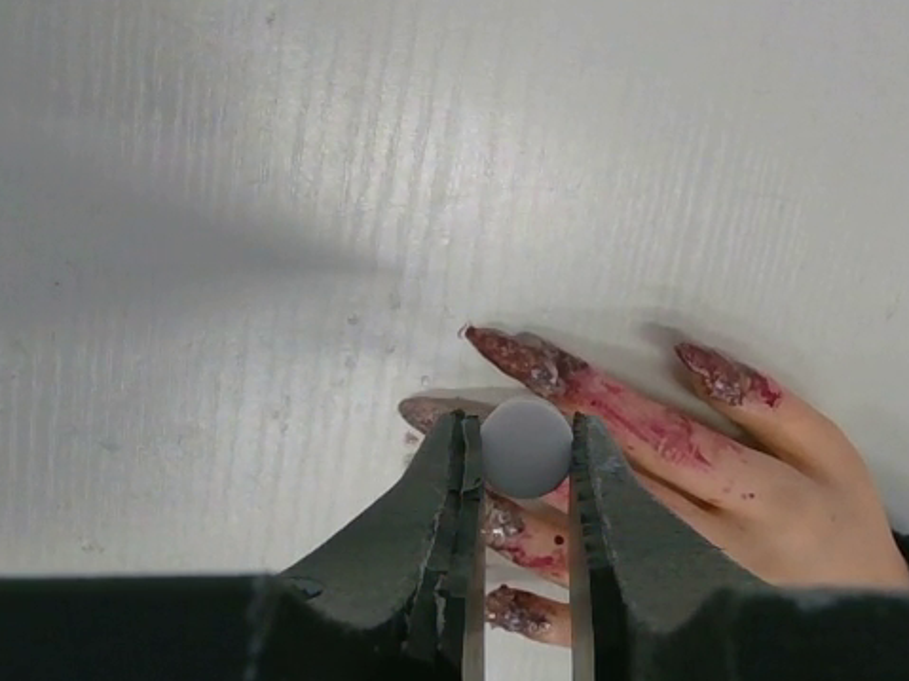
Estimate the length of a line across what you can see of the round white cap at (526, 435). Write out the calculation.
Real size ≈ 1.6 cm
Endpoints: (526, 397), (526, 499)
Size in the image = 499 − 397 = 102 px
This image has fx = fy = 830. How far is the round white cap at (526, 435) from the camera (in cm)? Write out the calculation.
Distance from the camera = focal length × real size ÷ size in the image = 830 × 1.6 ÷ 102 = 13.0 cm
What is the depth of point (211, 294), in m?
0.17
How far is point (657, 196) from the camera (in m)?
0.21
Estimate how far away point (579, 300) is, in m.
0.21
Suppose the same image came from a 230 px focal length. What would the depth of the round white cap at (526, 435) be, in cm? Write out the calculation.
Distance from the camera = focal length × real size ÷ size in the image = 230 × 1.6 ÷ 102 = 3.6 cm
